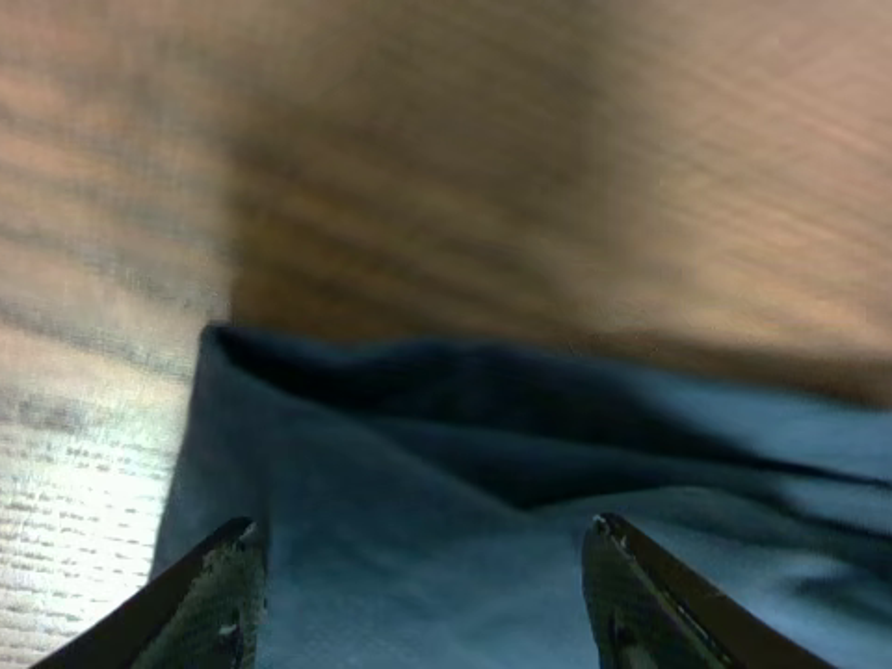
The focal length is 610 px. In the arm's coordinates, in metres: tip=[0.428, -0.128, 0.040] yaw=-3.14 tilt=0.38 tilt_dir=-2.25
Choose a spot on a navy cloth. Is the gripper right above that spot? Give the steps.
Navy cloth: at (424, 458)
Spot straight below the gripper: (374, 449)
Offset right in the picture ≈ 0.012 m
Offset up in the picture ≈ -0.003 m
Picture right, in the arm's axes = (cos(yaw), sin(yaw)) = (cos(-3.14), sin(-3.14)) = (-1.000, -0.002)
Picture up, in the arm's axes = (-sin(yaw), cos(yaw)) = (0.002, -1.000)
Move = offset right · picture right + offset up · picture up = 0.012 · (-1.000, -0.002) + (-0.003) · (0.002, -1.000) = (-0.012, 0.003) m
New position = tip + move = (0.428, -0.128) + (-0.012, 0.003) = (0.416, -0.125) m
Distance to move = √((-0.012)² + 0.003²) = 0.012 m
Lined up (within 0.02 m)? 0.012 < 0.02, so yes
